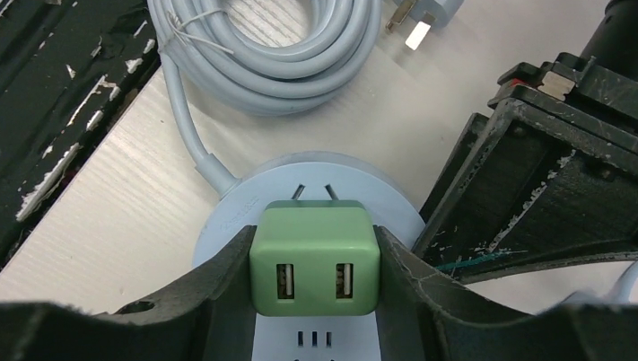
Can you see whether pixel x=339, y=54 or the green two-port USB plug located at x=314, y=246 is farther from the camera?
pixel x=339, y=54
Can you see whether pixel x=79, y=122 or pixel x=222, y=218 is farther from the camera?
pixel x=79, y=122
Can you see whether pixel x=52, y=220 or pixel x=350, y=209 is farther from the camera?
pixel x=52, y=220
